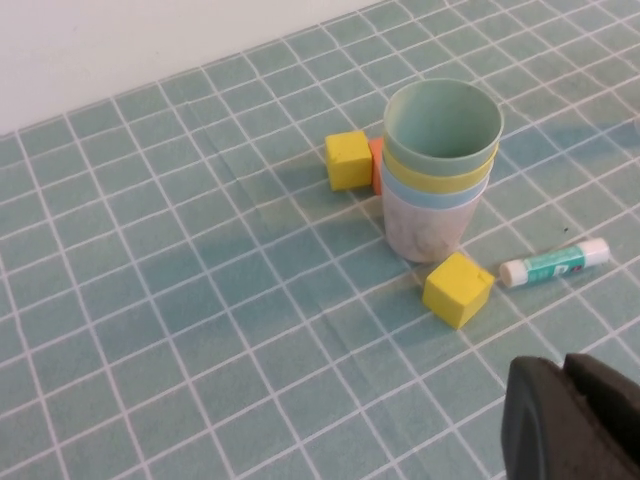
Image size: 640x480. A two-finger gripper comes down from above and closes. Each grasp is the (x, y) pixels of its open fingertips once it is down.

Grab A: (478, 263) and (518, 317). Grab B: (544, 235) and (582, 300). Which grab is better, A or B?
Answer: B

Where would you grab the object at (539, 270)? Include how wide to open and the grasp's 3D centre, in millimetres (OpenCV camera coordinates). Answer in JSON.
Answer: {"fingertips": [[540, 249], [566, 289]], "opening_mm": 39, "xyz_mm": [179, 16, 473]}

